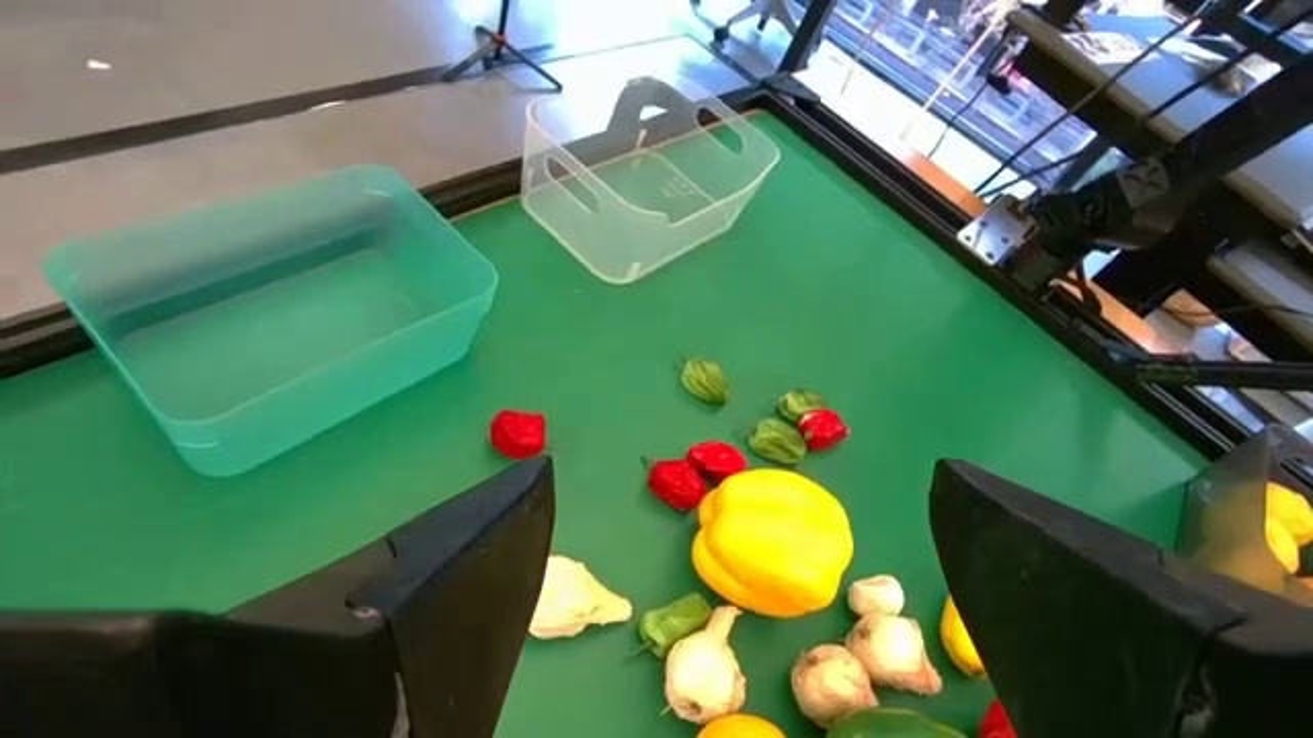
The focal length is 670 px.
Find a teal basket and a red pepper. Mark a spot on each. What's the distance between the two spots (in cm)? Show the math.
Teal basket: pixel (275, 306), depth: about 40.3 cm
Red pepper: pixel (518, 429), depth: about 38.9 cm
Gap across the image: about 16.9 cm
Depth gap = 40.3 - 38.9 = 1.4 cm
Distance = sqrt(gap across the image^2 + depth gap^2) = sqrt(16.9^2 + 1.4^2) = 17.0 cm
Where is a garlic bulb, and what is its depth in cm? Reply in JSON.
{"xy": [577, 603], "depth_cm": 33.8}
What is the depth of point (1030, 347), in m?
0.672
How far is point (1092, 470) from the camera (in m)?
0.586
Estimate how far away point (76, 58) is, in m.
1.600
